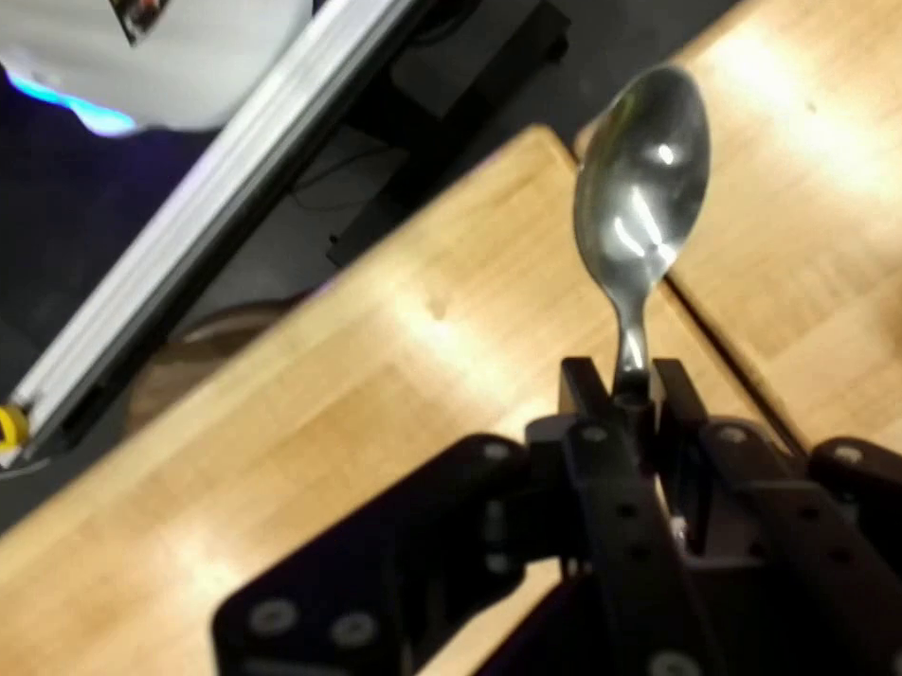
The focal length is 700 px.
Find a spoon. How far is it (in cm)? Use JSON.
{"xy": [643, 183], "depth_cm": 15.6}
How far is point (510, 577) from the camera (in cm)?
12.2
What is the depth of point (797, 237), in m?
0.29
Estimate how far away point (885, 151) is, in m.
0.28
